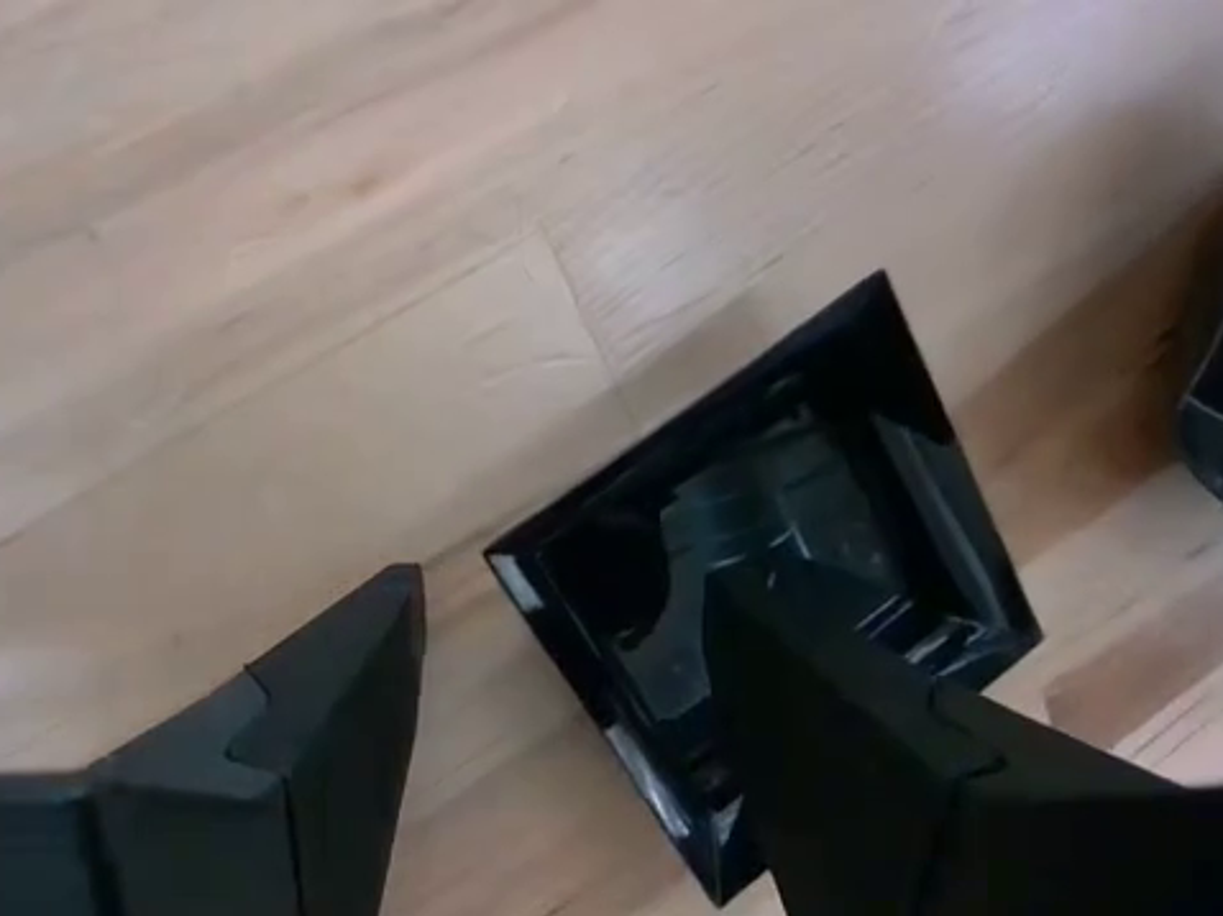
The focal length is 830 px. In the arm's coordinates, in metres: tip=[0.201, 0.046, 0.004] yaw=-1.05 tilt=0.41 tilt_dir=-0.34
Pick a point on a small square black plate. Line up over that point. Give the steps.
Small square black plate: at (820, 492)
Where the gripper would land: (578, 613)
Error right in the picture ≈ 0.035 m
Error up in the picture ≈ 0.016 m
Picture right, in the arm's axes = (cos(yaw), sin(yaw)) = (cos(-1.05), sin(-1.05)) = (0.498, -0.867)
Picture up, in the arm's axes = (-sin(yaw), cos(yaw)) = (0.867, 0.498)
Move = error right × picture right + error up × picture up = 0.035 × (0.498, -0.867) + 0.016 × (0.867, 0.498) = (0.031, -0.022) m
Target = tip + move = (0.201, 0.046) + (0.031, -0.022) = (0.232, 0.024) m
Distance to move = √(0.031² + (-0.022)²) = 0.038 m
Lined up before moving (within 0.02 m)? 0.038 ≥ 0.02, so no
